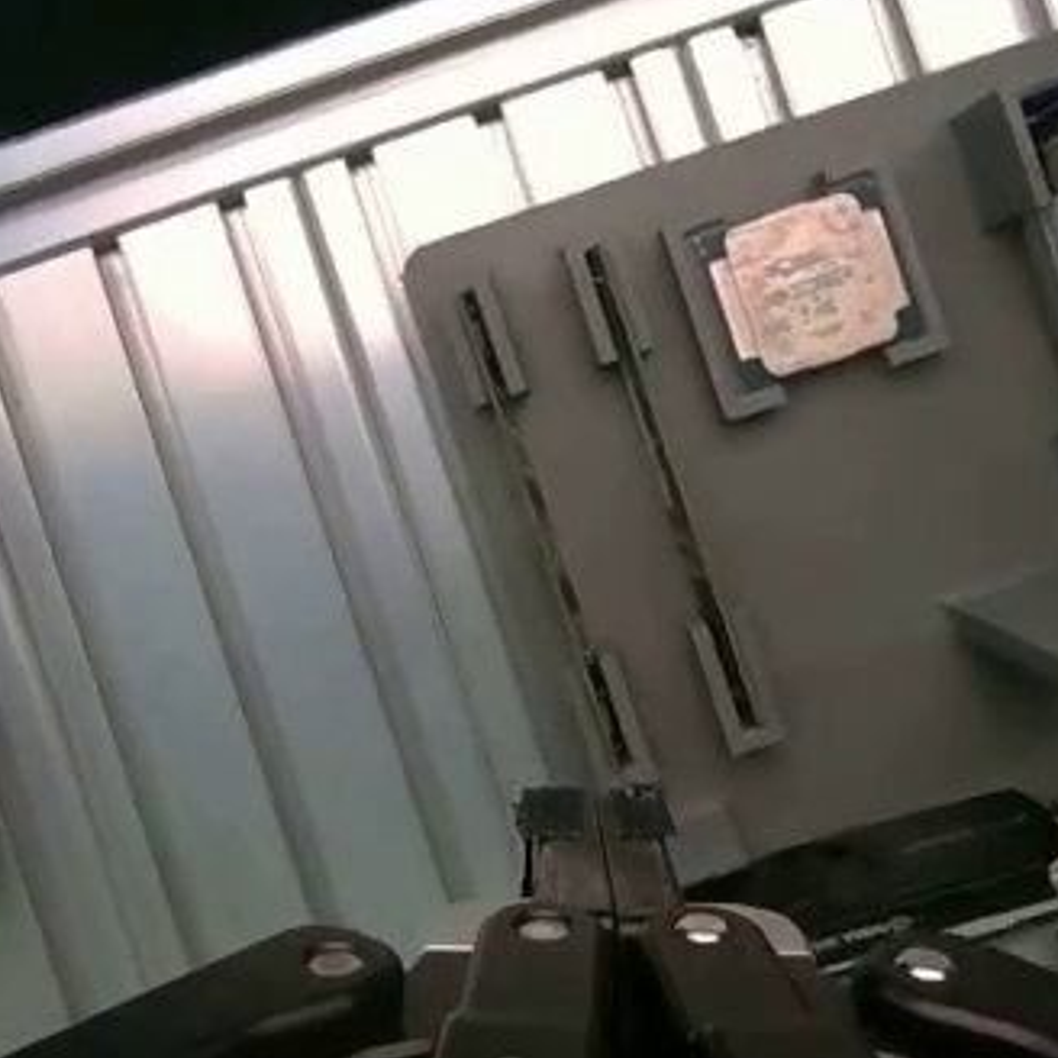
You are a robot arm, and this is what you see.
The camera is 14.5 inches above the tabletop.
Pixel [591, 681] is 0.7 inches above the tabletop.
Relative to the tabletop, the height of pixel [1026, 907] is 3.0 inches.
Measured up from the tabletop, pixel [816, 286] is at 0.8 inches.
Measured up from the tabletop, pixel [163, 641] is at 0.0 inches.
